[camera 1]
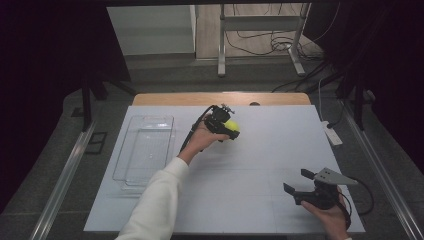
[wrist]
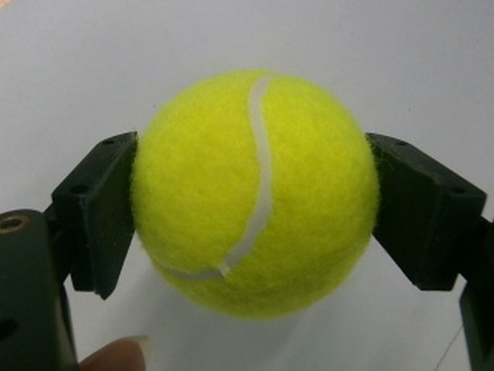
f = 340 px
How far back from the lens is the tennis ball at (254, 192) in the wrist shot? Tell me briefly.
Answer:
Estimated at 7.9 cm.
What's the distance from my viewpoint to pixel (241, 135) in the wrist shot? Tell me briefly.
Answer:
It's 8.1 cm away.
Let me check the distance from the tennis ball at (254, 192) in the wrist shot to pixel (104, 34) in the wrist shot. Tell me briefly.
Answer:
I get 16.5 cm.
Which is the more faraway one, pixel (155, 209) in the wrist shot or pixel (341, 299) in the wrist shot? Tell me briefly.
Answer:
That's pixel (341, 299) in the wrist shot.
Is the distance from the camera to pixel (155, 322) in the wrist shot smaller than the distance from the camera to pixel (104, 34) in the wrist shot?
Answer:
yep
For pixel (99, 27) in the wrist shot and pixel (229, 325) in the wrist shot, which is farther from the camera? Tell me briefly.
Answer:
pixel (99, 27) in the wrist shot
